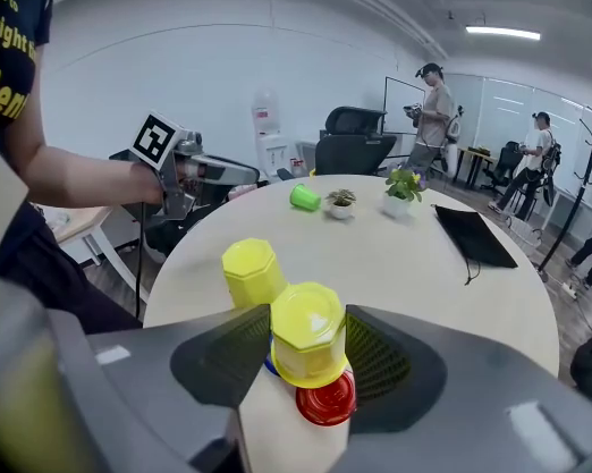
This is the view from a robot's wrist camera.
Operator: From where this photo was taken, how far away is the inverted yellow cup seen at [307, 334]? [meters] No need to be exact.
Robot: 0.11
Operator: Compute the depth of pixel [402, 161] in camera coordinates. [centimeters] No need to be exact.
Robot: 300
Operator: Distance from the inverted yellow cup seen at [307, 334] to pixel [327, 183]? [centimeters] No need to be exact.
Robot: 67
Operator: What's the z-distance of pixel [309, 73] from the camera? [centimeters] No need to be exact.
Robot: 158
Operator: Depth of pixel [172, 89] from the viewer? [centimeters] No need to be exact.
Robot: 112
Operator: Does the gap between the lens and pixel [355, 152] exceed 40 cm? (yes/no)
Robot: yes
